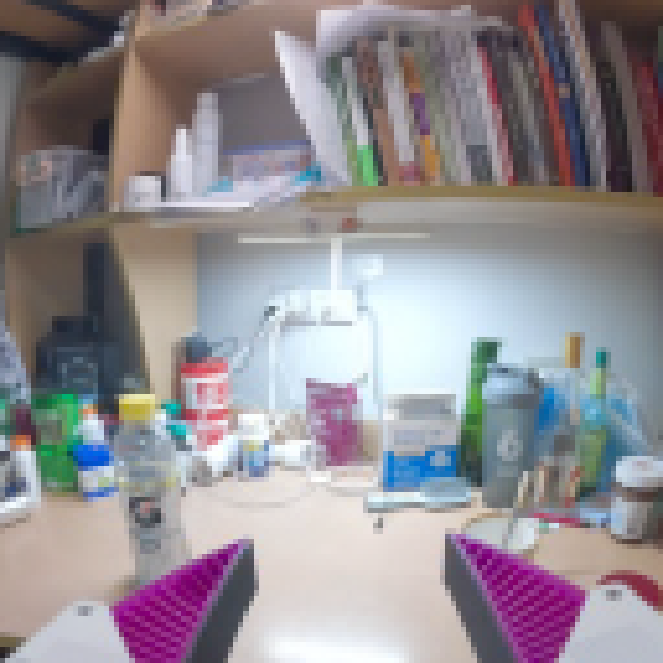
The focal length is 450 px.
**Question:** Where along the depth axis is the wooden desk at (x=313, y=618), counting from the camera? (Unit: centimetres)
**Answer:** roughly 41.3 cm

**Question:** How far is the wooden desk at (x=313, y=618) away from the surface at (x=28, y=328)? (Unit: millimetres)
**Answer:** roughly 913 mm

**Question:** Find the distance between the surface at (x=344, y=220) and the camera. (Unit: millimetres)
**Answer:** roughly 660 mm

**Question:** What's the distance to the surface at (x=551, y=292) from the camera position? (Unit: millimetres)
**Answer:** roughly 876 mm

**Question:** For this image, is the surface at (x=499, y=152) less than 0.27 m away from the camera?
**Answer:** no

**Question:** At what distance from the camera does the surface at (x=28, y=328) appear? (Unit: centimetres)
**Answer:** roughly 90.1 cm

